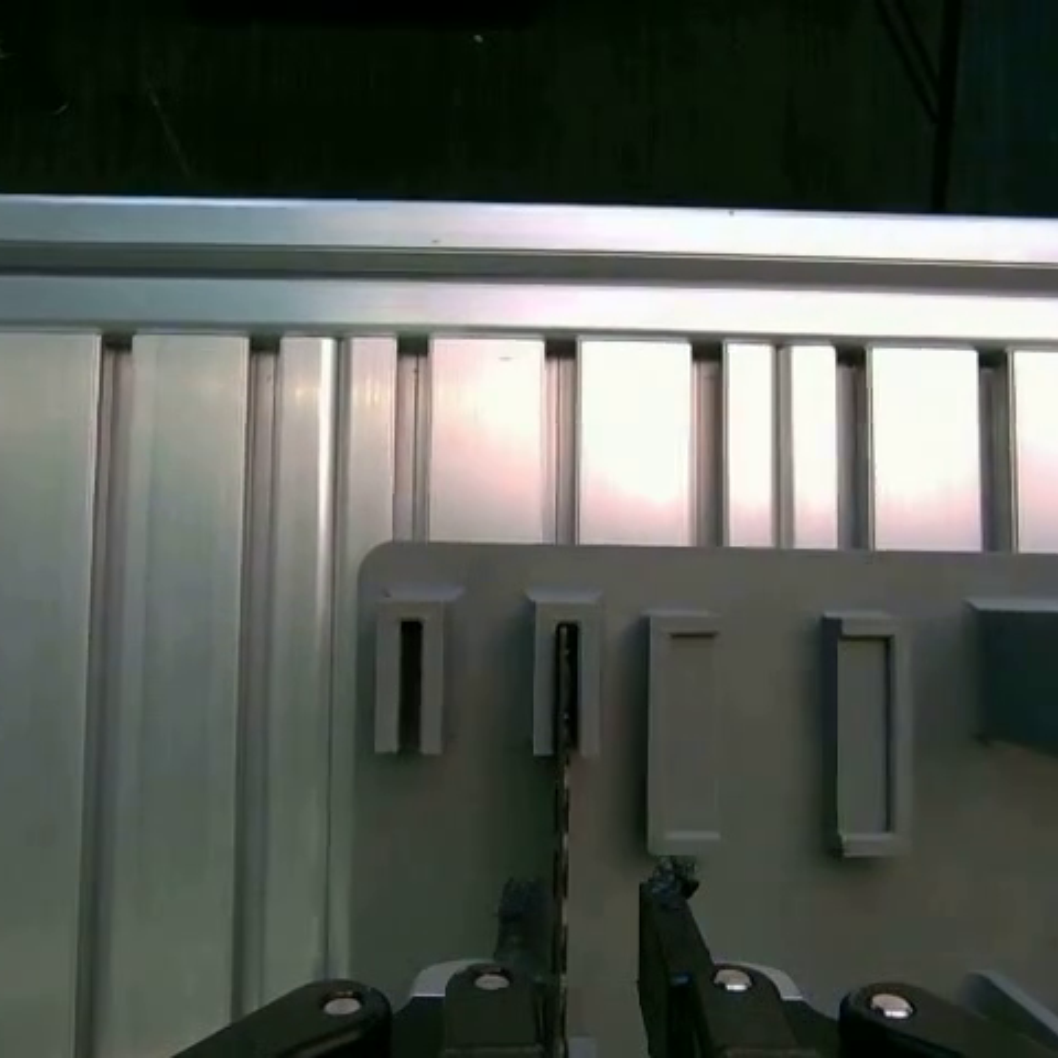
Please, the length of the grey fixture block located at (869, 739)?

approximately 5.9 cm

